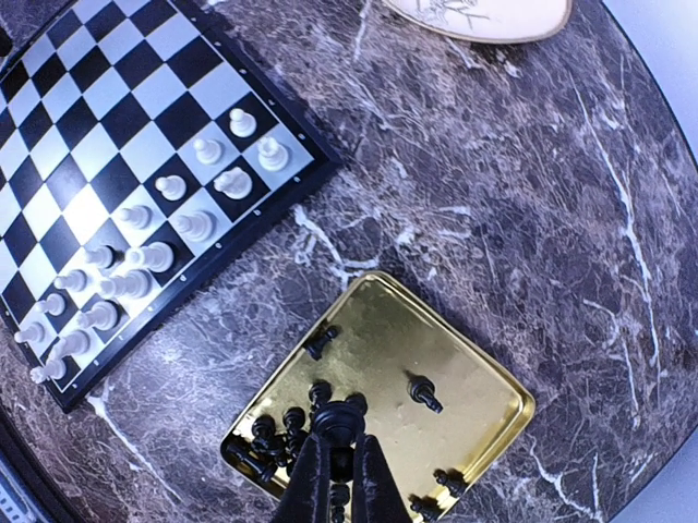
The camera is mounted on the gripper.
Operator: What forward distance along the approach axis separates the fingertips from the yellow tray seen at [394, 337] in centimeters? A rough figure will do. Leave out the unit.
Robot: 14
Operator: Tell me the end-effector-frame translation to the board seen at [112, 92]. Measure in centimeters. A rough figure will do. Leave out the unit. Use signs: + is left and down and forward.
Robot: (16, -10, 19)
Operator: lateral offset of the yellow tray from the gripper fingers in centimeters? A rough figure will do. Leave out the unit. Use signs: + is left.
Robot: -4
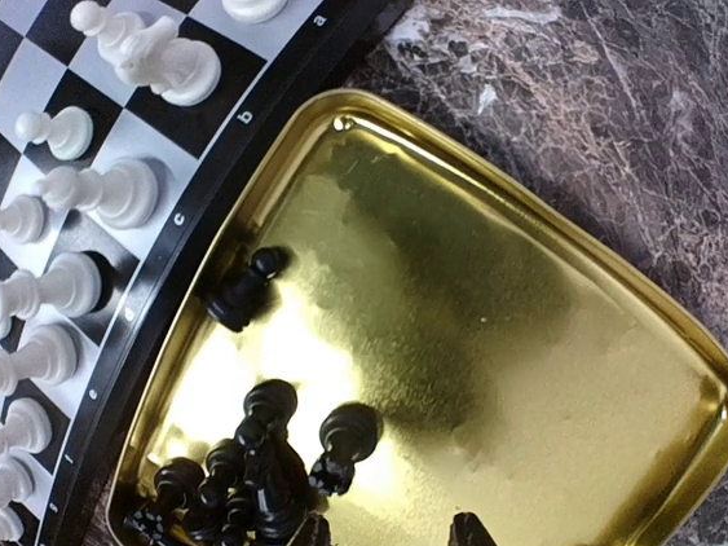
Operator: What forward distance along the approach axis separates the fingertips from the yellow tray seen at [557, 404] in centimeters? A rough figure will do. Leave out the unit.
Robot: 4
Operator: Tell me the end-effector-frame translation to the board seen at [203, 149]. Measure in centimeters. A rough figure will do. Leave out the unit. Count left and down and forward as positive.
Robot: (5, -8, 5)
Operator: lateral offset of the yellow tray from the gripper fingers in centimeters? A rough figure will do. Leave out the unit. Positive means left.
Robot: -5
